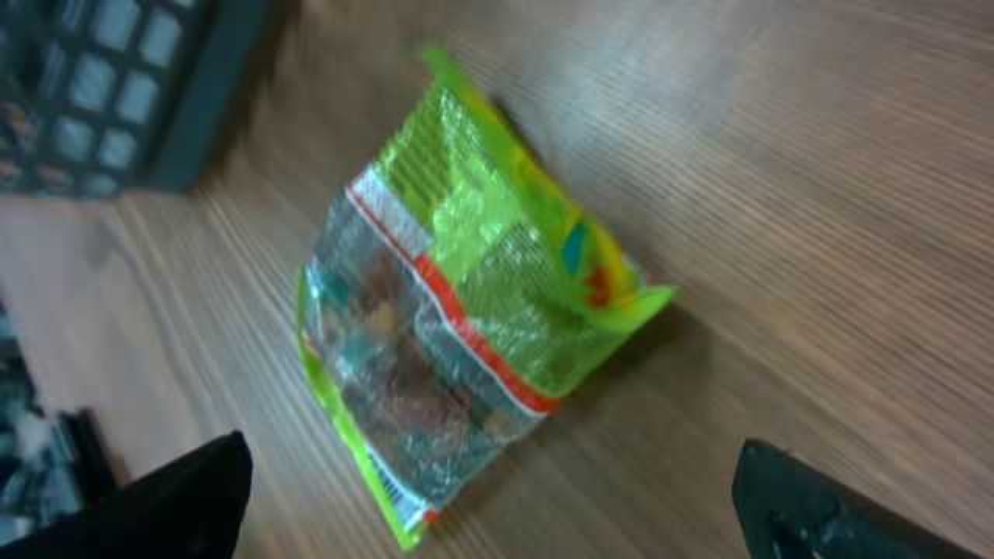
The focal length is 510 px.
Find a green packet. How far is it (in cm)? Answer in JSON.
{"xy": [477, 294], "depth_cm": 19.1}
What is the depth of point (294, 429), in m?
0.274
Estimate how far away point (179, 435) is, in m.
0.332
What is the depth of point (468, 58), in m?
0.233
